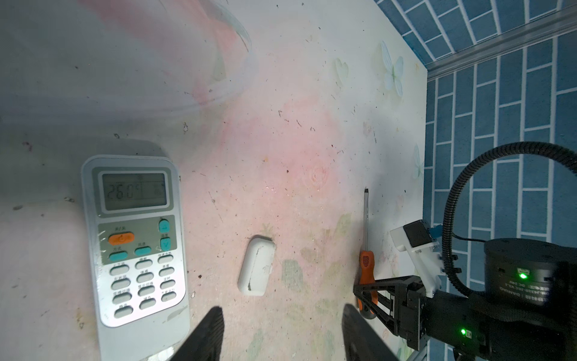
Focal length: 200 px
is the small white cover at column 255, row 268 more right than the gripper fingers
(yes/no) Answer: no
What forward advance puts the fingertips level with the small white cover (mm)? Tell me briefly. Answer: 95 millimetres forward.
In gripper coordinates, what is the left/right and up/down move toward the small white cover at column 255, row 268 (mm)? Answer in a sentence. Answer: Go 24 millimetres left and 68 millimetres down.
